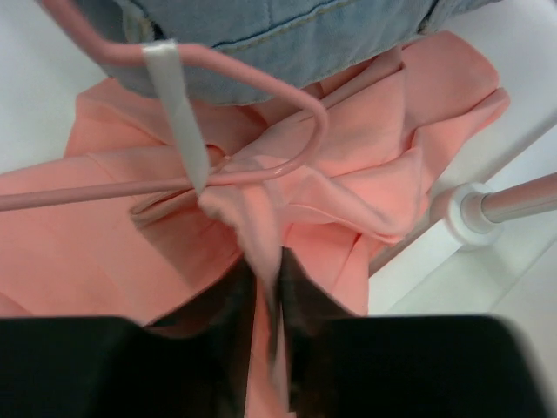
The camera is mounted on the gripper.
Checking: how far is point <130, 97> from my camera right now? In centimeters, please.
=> Roughly 28.1 centimeters.
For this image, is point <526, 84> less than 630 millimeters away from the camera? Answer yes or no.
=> Yes.
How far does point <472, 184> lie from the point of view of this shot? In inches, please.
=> Roughly 11.7 inches.
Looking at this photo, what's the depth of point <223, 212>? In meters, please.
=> Roughly 0.116 meters.
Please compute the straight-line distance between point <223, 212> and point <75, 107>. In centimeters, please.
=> Roughly 24.0 centimeters.
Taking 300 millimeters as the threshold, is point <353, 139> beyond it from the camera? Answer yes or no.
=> No.
